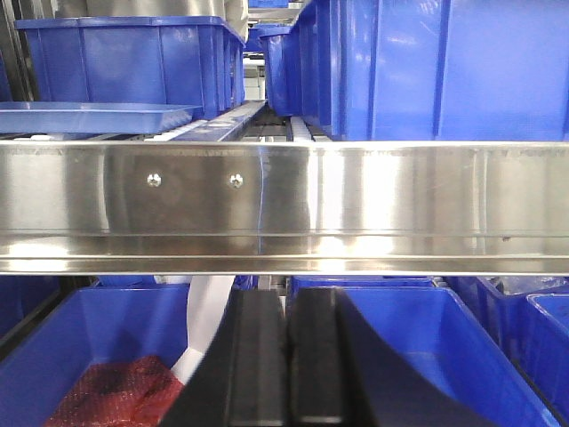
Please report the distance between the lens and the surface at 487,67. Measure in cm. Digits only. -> 40.2
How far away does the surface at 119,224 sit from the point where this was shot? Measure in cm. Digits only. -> 33.1
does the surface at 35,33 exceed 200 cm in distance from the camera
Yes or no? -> no
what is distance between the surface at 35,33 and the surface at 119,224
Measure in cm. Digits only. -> 61.6
